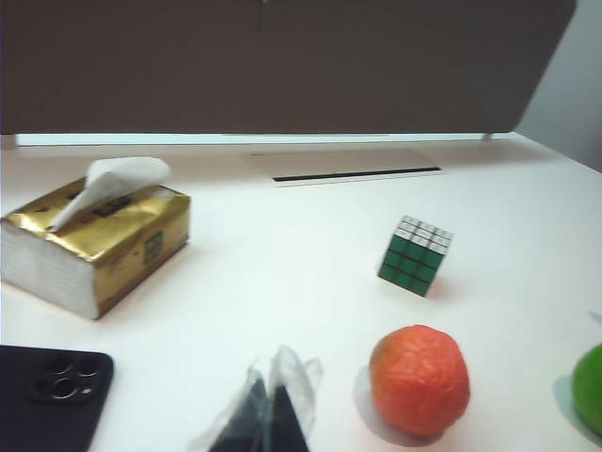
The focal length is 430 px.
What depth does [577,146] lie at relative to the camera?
4.145ft

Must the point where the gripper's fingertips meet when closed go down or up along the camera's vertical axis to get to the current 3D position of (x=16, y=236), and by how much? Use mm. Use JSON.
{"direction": "up", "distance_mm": 31}

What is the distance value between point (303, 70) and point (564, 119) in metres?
0.973

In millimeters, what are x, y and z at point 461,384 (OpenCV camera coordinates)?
(102, 105, 287)

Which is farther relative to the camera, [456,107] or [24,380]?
[456,107]

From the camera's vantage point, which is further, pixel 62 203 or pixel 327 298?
pixel 327 298

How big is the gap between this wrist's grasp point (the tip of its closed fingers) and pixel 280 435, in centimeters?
1.7

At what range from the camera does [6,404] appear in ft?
0.848

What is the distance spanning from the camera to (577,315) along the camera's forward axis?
19.61 inches

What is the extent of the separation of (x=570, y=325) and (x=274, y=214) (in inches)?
14.38

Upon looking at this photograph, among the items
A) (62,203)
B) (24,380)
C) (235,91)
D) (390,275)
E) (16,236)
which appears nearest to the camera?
(24,380)

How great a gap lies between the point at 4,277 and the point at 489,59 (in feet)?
3.019

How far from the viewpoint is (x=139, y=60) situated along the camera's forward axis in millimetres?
553

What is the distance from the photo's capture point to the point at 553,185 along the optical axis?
0.898 metres

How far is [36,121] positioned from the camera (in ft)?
1.742

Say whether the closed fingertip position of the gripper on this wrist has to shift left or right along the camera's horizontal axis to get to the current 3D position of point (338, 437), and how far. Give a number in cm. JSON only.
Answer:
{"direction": "right", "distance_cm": 3.0}

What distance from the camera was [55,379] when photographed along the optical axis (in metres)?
0.278

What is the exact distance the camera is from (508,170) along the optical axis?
0.908 meters

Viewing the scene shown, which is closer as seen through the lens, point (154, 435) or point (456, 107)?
point (154, 435)

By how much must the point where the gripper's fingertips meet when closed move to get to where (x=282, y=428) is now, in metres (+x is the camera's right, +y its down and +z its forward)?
(0.004, 0.000, -0.015)

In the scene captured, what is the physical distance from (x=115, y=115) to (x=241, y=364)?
1.343 feet

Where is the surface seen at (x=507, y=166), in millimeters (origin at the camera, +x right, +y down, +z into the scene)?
(434, -133, 940)

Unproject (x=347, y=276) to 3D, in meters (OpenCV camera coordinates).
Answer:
(0.042, 0.054, 0.467)

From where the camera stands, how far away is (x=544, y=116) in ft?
4.333

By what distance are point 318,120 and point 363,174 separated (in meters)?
0.133

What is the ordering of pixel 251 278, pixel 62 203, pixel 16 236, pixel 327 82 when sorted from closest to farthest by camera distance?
pixel 16 236, pixel 62 203, pixel 251 278, pixel 327 82

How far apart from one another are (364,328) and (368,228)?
190 millimetres
